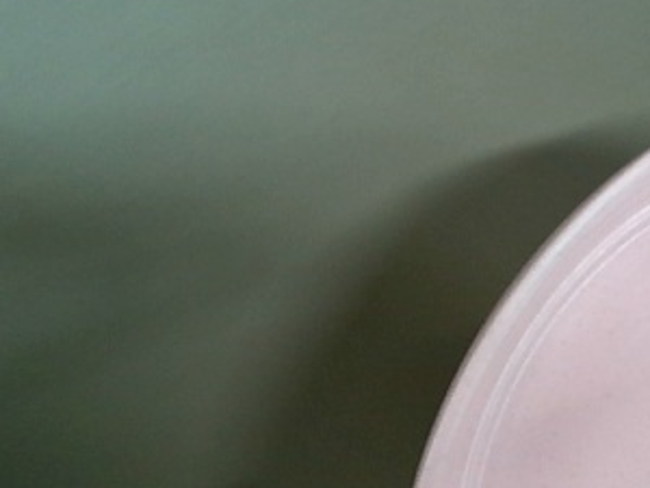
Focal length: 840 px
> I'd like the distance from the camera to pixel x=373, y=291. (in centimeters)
22.4
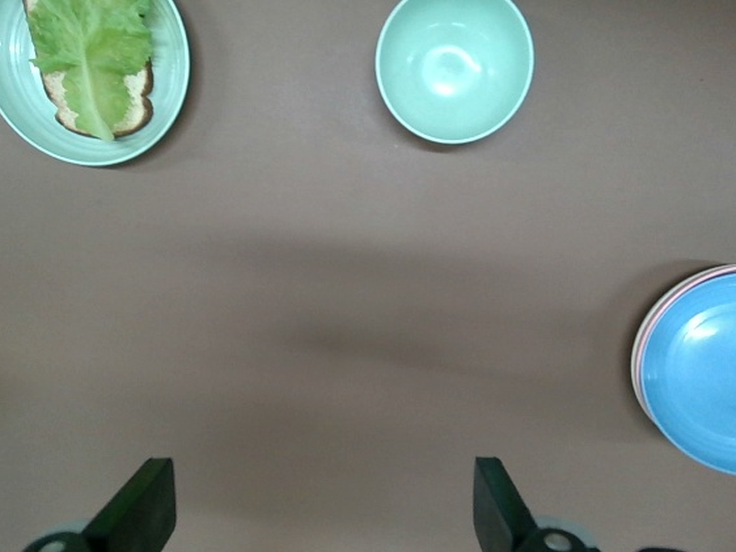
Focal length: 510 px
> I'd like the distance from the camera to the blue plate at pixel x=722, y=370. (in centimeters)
53.3
